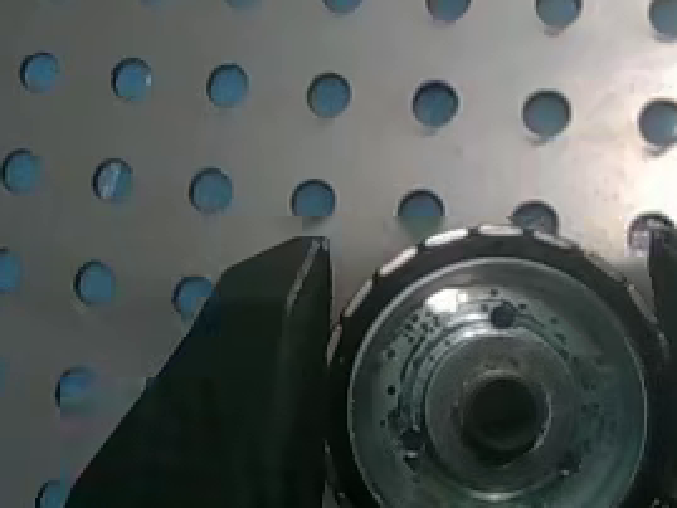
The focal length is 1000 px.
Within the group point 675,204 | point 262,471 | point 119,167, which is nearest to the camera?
point 262,471

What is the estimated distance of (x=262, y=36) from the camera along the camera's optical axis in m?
0.139

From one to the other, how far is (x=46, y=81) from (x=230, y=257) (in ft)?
0.132

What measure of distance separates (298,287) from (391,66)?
0.051 m

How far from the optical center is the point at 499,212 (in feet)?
0.417

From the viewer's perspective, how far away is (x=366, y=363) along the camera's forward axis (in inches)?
4.09

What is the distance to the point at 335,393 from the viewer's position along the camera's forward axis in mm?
103

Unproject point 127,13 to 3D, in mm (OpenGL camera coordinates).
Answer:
(-31, 36, -144)

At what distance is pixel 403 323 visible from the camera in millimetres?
104

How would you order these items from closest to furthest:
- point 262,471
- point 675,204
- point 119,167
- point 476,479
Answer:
point 262,471
point 476,479
point 675,204
point 119,167

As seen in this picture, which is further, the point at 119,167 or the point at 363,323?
the point at 119,167

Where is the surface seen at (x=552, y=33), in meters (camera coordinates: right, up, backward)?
(0.029, 0.030, -0.129)

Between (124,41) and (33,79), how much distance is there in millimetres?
15

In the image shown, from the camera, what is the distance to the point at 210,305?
0.089m

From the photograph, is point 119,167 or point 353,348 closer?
point 353,348

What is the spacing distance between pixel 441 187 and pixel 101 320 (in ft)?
0.169

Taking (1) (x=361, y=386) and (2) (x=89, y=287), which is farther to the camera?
(2) (x=89, y=287)

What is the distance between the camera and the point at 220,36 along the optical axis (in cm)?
14.0

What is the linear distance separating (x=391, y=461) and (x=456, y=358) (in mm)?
12

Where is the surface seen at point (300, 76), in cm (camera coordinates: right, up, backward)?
(-0.5, 2.5, -13.7)

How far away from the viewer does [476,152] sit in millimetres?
129

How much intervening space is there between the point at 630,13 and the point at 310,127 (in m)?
0.046

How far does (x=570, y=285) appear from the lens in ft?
0.344
